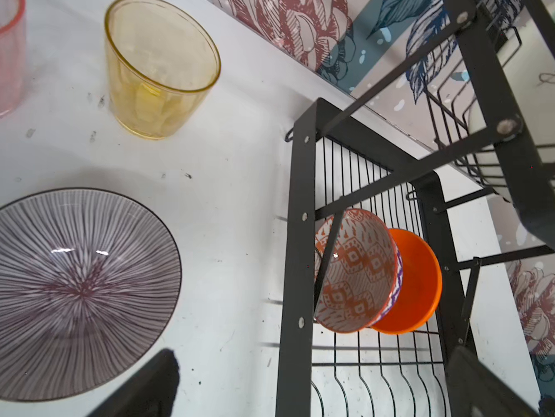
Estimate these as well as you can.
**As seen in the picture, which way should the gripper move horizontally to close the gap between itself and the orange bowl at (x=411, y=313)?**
right

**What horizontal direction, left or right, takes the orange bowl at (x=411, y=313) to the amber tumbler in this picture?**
left

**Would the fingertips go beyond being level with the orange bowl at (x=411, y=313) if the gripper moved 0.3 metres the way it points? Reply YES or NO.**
YES

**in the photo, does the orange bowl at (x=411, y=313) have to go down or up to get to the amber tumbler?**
up

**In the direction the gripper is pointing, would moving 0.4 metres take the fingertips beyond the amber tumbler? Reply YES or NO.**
YES

